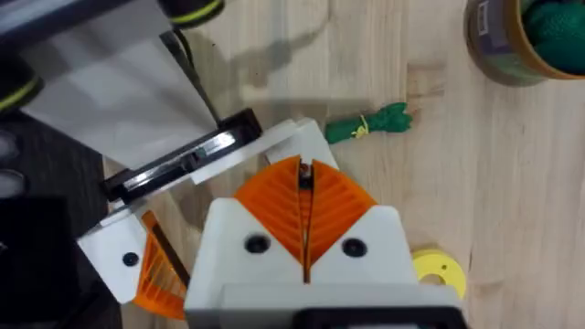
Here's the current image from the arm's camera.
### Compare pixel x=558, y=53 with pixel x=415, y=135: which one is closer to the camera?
Pixel x=558, y=53.

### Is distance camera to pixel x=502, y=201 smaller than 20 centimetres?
Nope.

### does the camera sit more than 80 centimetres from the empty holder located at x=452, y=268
Nope.

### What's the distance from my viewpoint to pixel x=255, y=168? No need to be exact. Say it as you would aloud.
Forty centimetres.

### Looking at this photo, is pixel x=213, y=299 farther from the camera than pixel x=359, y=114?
Nope.

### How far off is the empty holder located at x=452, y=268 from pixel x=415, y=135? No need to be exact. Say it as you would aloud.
Seventeen centimetres.

